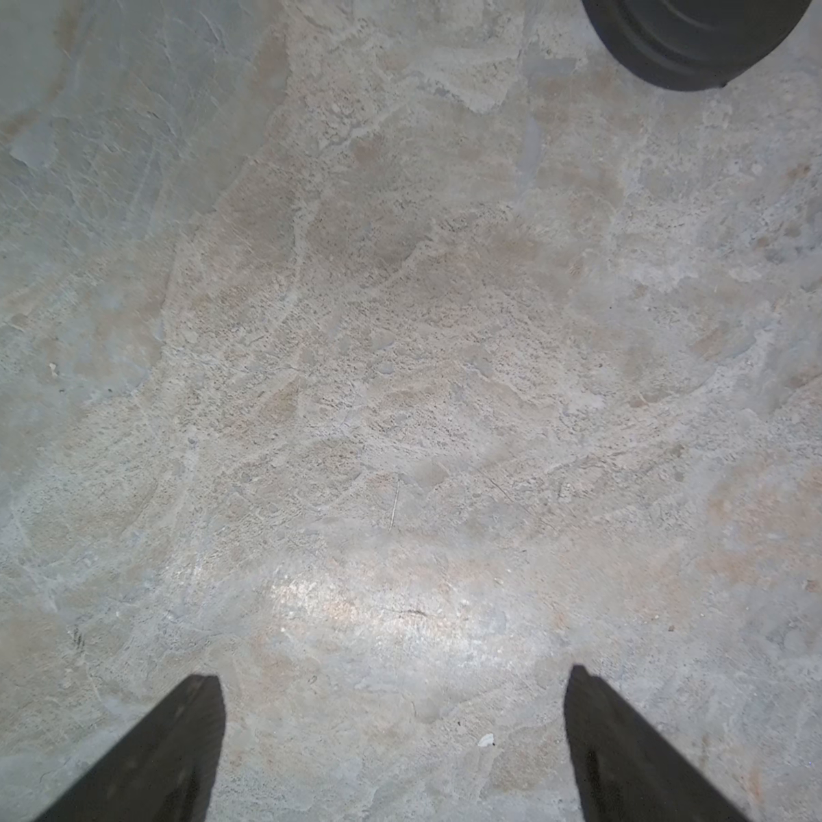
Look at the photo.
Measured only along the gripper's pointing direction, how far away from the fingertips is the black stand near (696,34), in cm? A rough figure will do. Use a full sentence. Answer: Along the tool axis, the black stand near (696,34) sits beyond the tool tip by 17 cm.
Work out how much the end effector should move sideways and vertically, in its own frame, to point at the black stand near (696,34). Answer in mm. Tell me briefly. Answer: It's 121 mm right and 139 mm up.
